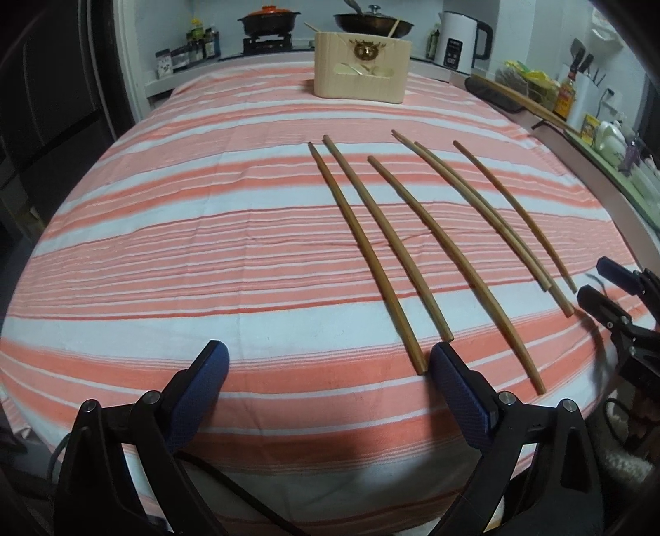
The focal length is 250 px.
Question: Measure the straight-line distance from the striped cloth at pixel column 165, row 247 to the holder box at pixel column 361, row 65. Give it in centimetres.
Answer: 39.6cm.

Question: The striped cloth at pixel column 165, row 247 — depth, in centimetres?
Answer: 15.4cm.

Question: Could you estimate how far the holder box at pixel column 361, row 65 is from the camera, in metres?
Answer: 0.312m.

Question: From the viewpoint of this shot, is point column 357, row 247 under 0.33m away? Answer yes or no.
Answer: Yes.

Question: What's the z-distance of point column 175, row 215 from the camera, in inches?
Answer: 6.8in.

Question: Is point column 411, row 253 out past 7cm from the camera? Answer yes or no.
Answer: Yes.

